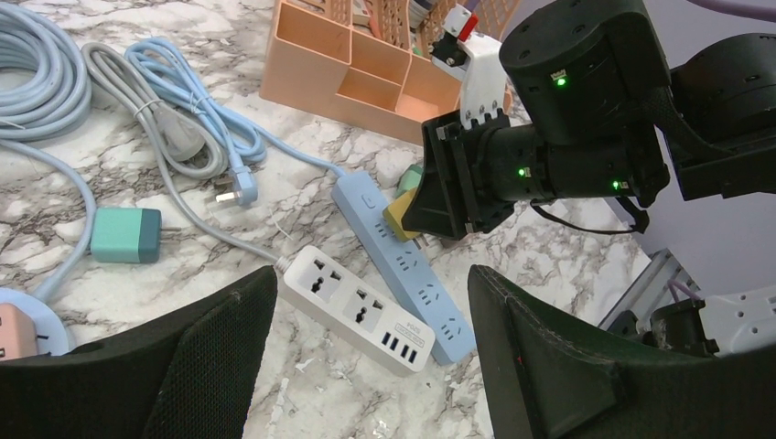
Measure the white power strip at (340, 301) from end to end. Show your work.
Physical span ≈ 15.7 cm
Opposite edges: (289, 266), (426, 361)
Span in pixels = sqrt((426 - 289)^2 + (361 - 266)^2) = 167 px
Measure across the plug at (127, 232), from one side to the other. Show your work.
Physical span ≈ 4.5 cm
Opposite edges: (127, 208), (127, 262)
Span in pixels = 262 - 208 = 54 px
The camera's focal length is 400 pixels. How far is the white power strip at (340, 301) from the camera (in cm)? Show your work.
Depth = focal length * physical span / span in pixels = 400 * 15.7 / 167 = 37.6 cm
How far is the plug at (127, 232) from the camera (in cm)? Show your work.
Depth = focal length * physical span / span in pixels = 400 * 4.5 / 54 = 33.3 cm
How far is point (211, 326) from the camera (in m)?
0.094
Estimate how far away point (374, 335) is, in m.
0.367
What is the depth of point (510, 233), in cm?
56.1
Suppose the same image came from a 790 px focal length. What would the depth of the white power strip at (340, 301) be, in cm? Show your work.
Depth = focal length * physical span / span in pixels = 790 * 15.7 / 167 = 74.3 cm
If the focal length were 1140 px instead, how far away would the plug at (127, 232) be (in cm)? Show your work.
Depth = focal length * physical span / span in pixels = 1140 * 4.5 / 54 = 95.0 cm
